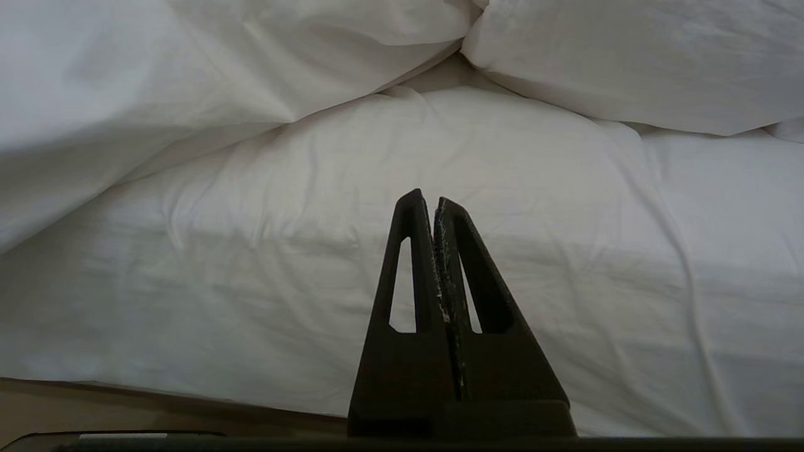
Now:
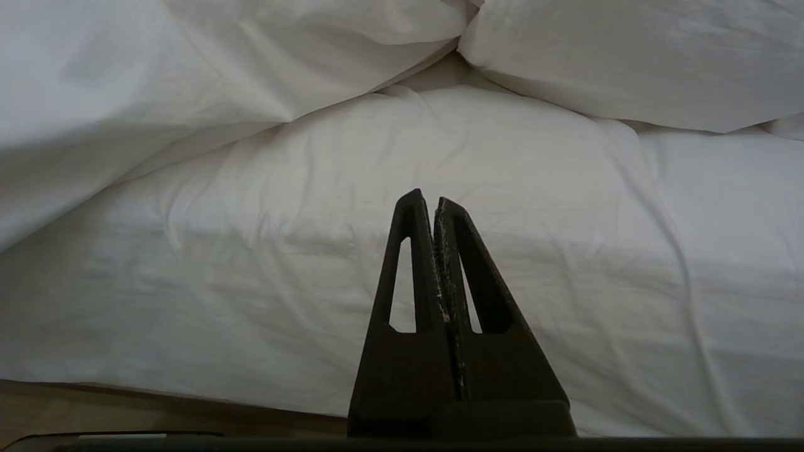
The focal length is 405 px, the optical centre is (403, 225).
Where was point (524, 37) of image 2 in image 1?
[527, 39]
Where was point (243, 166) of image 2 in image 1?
[246, 167]
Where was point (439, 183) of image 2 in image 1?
[441, 184]
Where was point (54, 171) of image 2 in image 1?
[57, 171]
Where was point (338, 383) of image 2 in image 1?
[340, 384]
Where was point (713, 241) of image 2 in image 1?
[715, 244]
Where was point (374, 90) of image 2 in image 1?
[377, 91]
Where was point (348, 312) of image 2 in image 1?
[349, 313]
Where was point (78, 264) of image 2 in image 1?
[80, 264]
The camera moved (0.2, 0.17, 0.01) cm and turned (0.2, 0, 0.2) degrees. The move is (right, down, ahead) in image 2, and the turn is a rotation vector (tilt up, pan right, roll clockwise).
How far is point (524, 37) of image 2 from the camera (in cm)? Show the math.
In image 1: (527, 39)
Lens distortion: small
With the camera's turn undone = (527, 39) rotated by (-0.2, 0, -0.2) degrees = (526, 40)
Parallax in y = 40 - 37 = 3 px, too small to triangulate
Depth by eye ≈ 25.8 cm
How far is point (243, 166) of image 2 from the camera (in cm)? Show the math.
In image 1: (246, 167)
Lens distortion: small
With the camera's turn undone = (246, 167) rotated by (-0.2, 0, -0.2) degrees = (246, 169)
Parallax in x = 246 - 243 = 3 px, too small to triangulate
Depth by eye ≈ 29.0 cm
